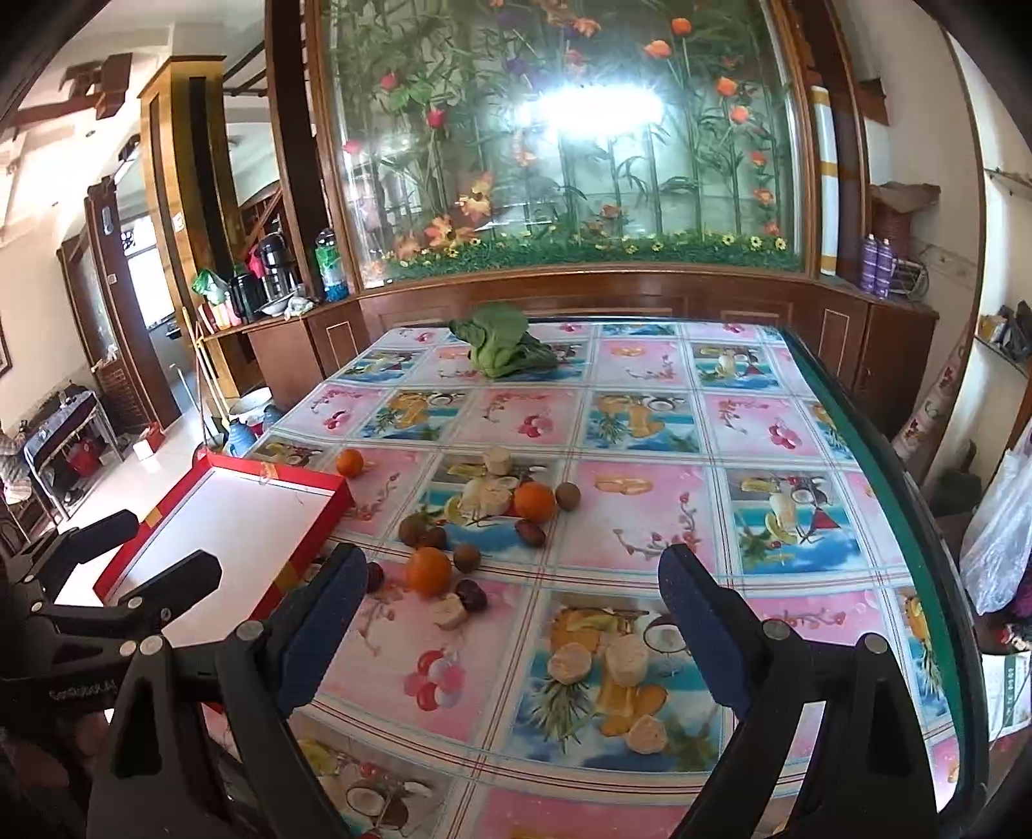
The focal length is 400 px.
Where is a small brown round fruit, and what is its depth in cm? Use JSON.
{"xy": [467, 554], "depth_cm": 28.3}
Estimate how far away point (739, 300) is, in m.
1.14
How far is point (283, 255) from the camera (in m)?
1.54
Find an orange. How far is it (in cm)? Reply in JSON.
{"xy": [427, 572], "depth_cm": 26.3}
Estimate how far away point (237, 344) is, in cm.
178.2
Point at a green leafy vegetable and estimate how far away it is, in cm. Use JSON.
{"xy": [496, 330], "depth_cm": 52.9}
